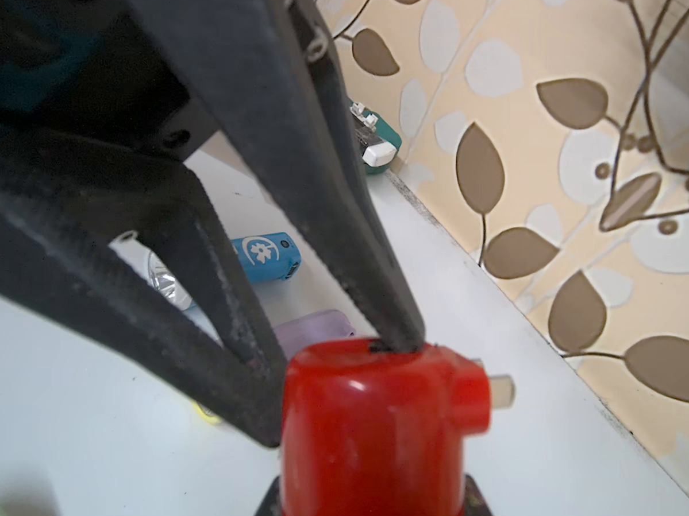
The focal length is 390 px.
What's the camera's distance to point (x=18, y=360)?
230 mm.
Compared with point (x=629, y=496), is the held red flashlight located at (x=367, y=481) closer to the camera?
Yes.
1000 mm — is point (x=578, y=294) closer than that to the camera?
Yes.
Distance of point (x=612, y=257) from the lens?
436 mm.
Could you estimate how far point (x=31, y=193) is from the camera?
69 mm.
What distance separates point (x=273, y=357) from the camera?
95 mm.
